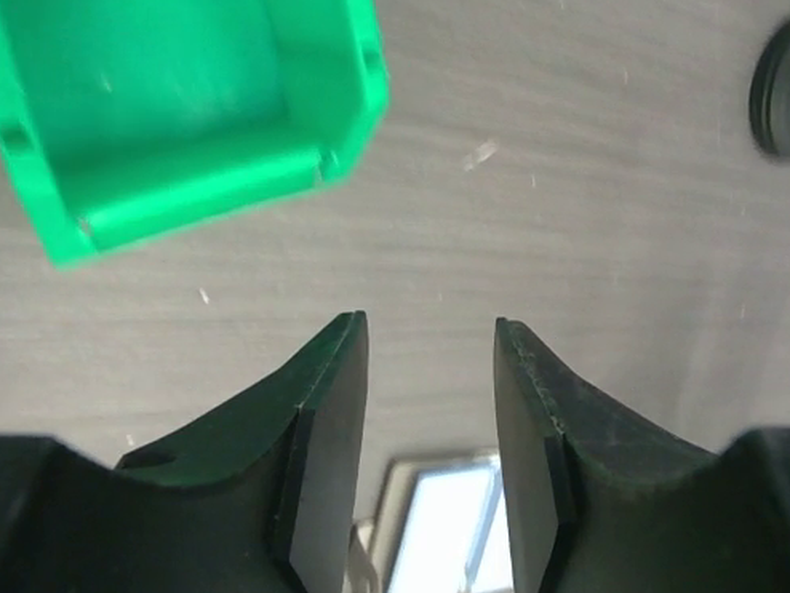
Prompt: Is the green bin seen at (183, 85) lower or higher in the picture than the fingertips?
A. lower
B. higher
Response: B.

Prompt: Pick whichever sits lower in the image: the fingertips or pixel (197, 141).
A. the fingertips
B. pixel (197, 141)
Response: A.

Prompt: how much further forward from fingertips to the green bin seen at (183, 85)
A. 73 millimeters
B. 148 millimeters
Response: B.

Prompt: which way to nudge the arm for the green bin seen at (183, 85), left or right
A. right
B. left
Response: B.

